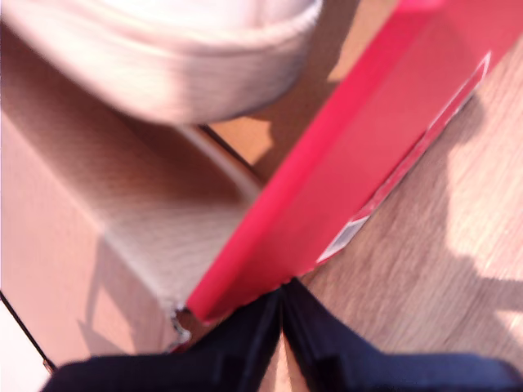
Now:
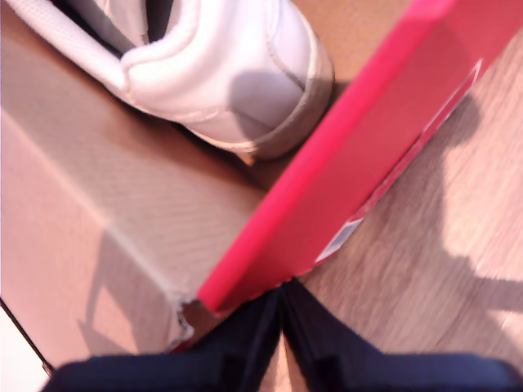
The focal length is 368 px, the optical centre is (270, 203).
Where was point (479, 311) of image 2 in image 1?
[487, 310]
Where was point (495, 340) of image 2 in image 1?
[504, 339]
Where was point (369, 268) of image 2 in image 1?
[377, 265]
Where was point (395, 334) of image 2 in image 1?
[403, 332]
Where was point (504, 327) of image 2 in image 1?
[513, 326]
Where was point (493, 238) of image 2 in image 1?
[503, 235]
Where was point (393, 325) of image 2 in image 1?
[400, 323]
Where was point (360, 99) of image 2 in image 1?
moved
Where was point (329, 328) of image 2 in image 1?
on the gripper
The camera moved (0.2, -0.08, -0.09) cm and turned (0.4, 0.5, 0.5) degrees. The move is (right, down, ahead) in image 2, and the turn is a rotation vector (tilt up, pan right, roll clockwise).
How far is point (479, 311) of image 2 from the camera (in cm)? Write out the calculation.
Match in image 1: (487, 310)
Lens distortion: small
Corrected for the turn = (487, 310) rotated by (-0.4, -0.5, -0.5) degrees = (484, 310)
Shift in x = 484 - 479 = 5 px, too small to triangulate
Depth: about 16.0 cm
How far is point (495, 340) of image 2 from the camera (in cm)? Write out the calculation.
Match in image 1: (504, 339)
Lens distortion: small
Corrected for the turn = (504, 339) rotated by (-0.4, -0.5, -0.5) degrees = (501, 339)
Shift in x = 501 - 495 = 6 px, too small to triangulate
Depth: about 15.7 cm
